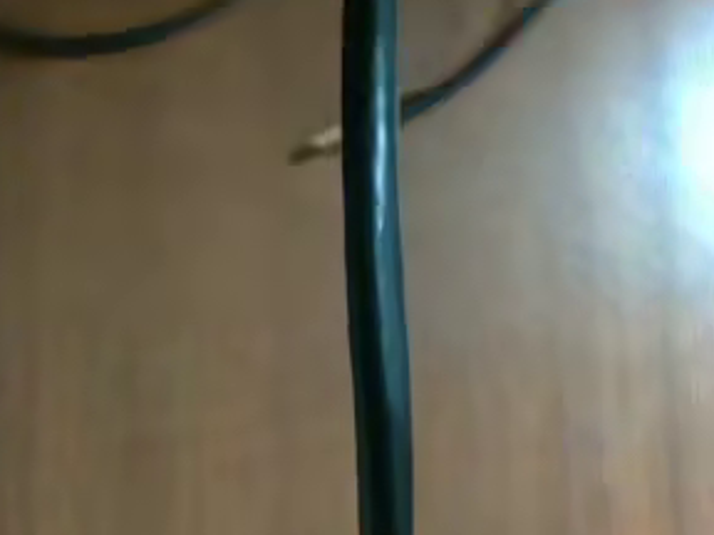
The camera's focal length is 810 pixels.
As far as I can tell, point (x=343, y=347) is 28.1 centimeters from the camera.
The Euclidean distance from point (x=85, y=461) to point (x=415, y=365) measures 11.9 centimeters.
Going straight from point (x=298, y=288) to point (x=586, y=518) covers 12.8 centimeters.
